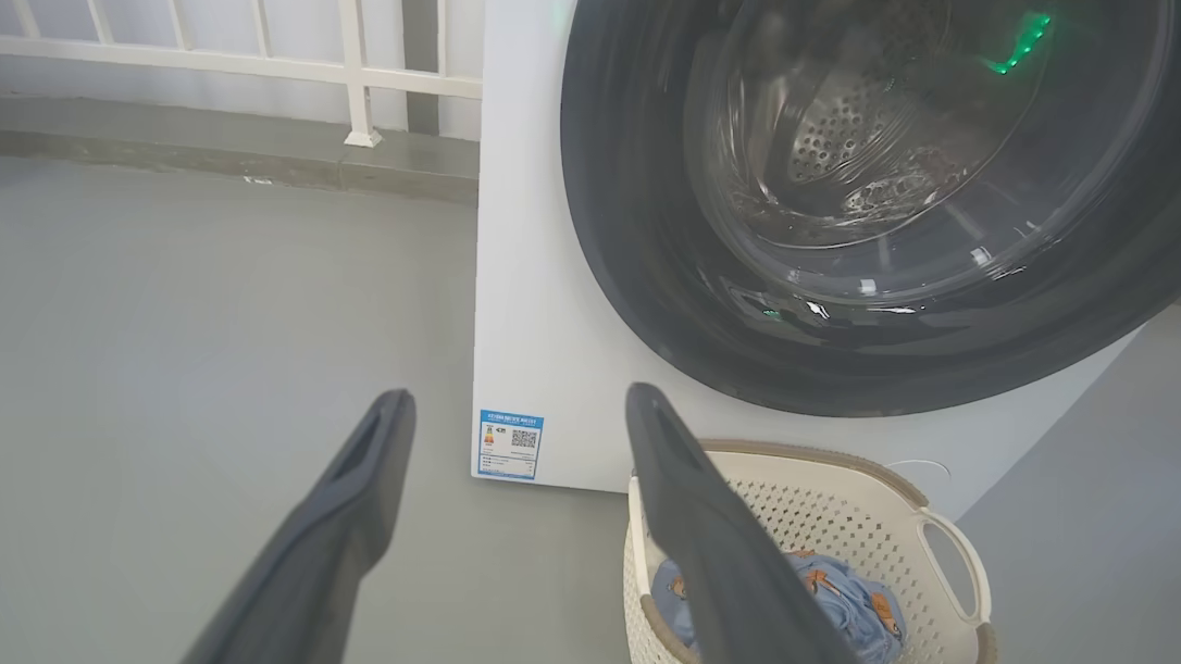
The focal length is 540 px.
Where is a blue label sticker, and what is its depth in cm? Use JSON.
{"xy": [508, 430], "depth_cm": 54.8}
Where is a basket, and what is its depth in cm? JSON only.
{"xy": [836, 506], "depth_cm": 54.7}
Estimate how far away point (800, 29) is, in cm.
36.2
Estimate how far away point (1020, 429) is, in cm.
51.5
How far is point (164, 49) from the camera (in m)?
1.004
